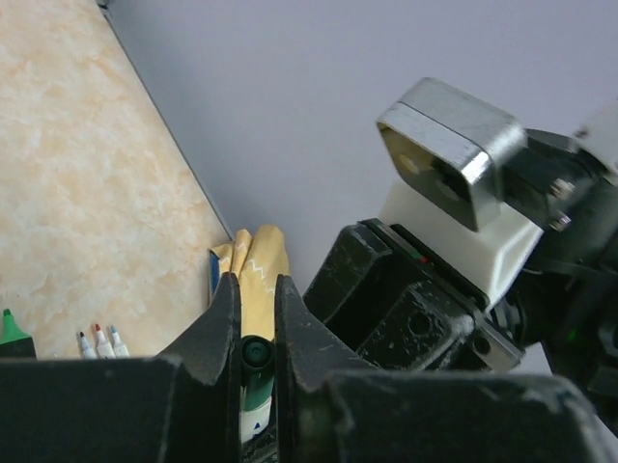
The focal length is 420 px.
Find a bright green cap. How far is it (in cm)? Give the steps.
Position in the image: (12, 335)
Edge pixels: (4, 310), (12, 341)
Size in pixels = √((12 - 4)² + (341 - 310)²) = 32 px
Actual size ≈ 2.5 cm
Depth = focal length × actual size / size in pixels = 420 × 2.5 / 32 = 32.8 cm
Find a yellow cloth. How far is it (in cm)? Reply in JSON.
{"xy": [253, 258], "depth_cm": 56.2}
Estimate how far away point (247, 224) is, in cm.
69.2
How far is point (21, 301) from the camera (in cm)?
34.7
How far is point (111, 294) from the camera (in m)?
0.419
